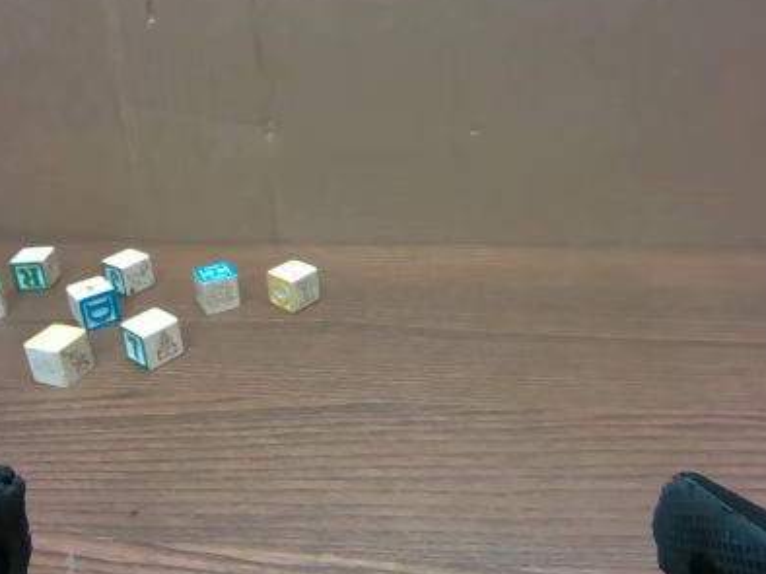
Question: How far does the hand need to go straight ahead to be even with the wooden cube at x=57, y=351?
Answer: 294 mm

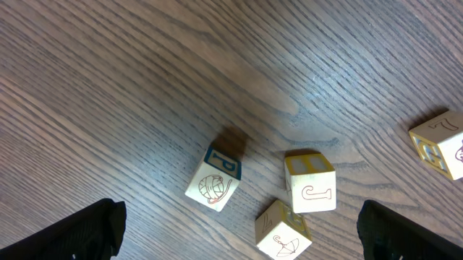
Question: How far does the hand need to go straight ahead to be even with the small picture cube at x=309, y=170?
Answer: 62 mm

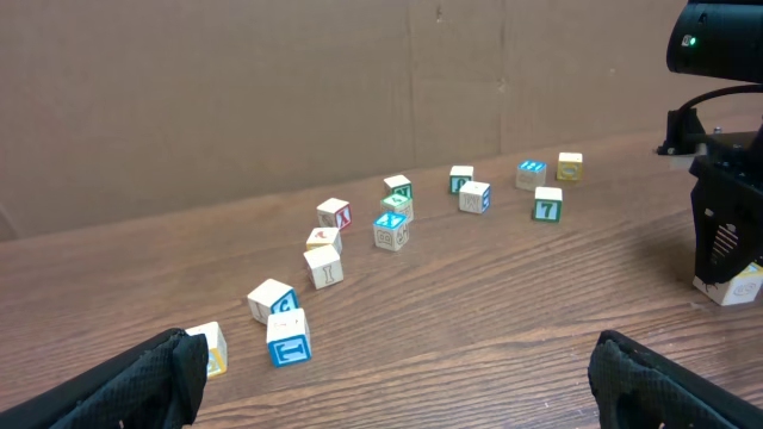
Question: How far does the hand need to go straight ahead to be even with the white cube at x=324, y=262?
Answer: 253 mm

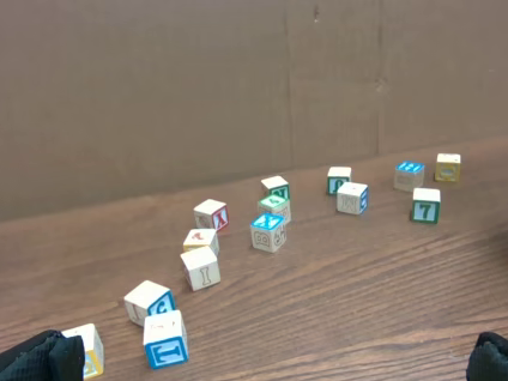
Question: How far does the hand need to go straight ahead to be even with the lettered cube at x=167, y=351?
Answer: 156 mm

